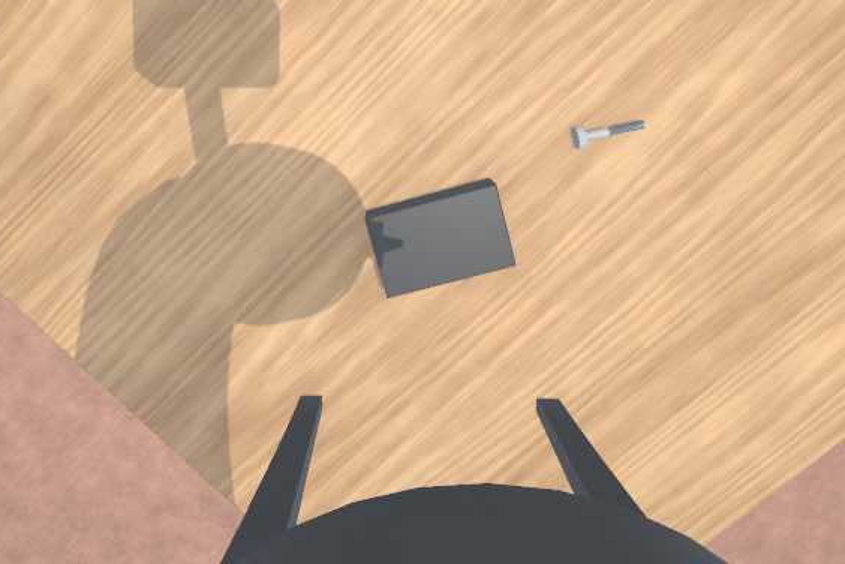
the bolt located at (x=585, y=137) up/down from approach axis (gripper frame)	6.5 cm up.
the box located at (x=439, y=237) fingertip range	22.0 cm.
point (x=183, y=179) relative offset (hand frame)	15.2 cm to the left, then 3.6 cm up, then 24.6 cm forward.
remaining TCP advance to the bolt located at (x=585, y=137)	23.3 cm.
point (x=361, y=272) approach depth from fingertips	24.9 cm.
sideways offset of the bolt located at (x=585, y=137) from fingertips	11.1 cm to the right.
L/R of point (x=805, y=243) w.r.t. gripper	Right.
point (x=361, y=272) left-right offset from the fingertips	3.1 cm to the left.
